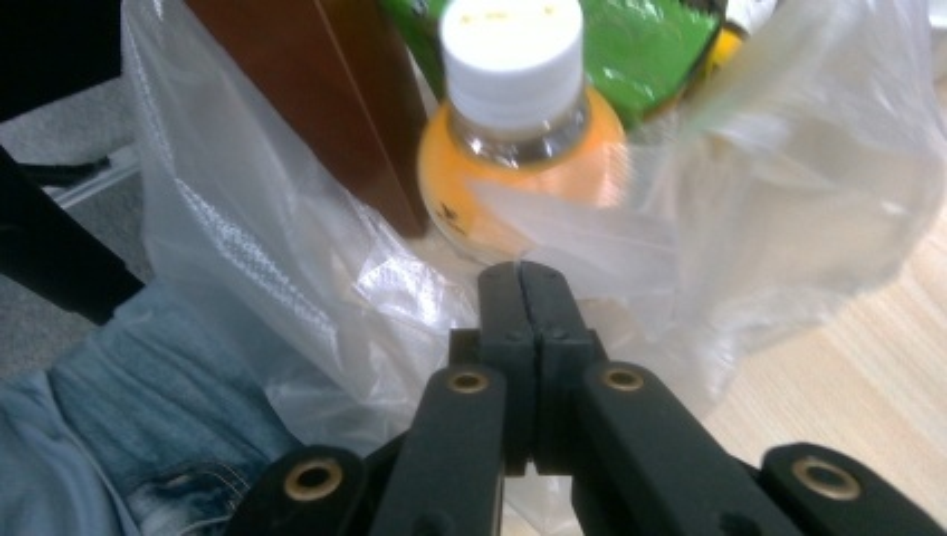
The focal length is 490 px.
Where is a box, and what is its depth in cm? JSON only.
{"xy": [324, 101], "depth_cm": 16.1}
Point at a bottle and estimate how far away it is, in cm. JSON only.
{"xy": [519, 144], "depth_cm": 11.4}
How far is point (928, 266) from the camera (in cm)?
22.8
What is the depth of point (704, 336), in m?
0.21
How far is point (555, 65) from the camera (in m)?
0.10
